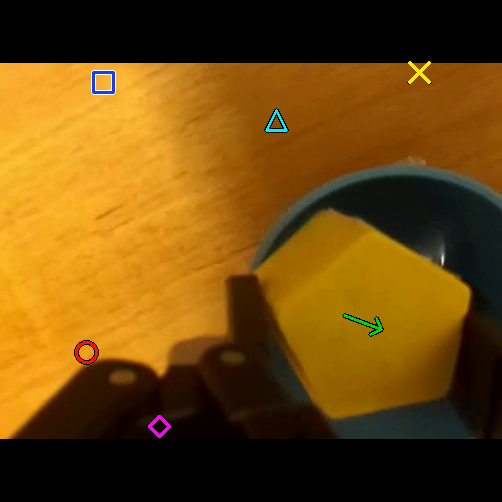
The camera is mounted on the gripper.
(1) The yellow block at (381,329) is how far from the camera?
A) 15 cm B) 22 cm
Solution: A)
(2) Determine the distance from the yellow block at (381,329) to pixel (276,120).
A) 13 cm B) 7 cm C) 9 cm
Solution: A)
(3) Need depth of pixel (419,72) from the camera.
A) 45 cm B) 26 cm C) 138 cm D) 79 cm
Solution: B)
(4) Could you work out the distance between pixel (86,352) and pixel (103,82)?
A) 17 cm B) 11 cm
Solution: B)
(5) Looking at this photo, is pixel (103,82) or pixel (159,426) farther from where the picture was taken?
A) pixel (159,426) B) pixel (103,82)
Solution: B)
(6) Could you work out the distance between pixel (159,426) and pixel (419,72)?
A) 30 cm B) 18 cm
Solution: B)
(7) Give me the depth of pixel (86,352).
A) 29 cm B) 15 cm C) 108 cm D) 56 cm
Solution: A)
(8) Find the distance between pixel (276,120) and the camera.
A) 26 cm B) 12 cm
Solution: A)
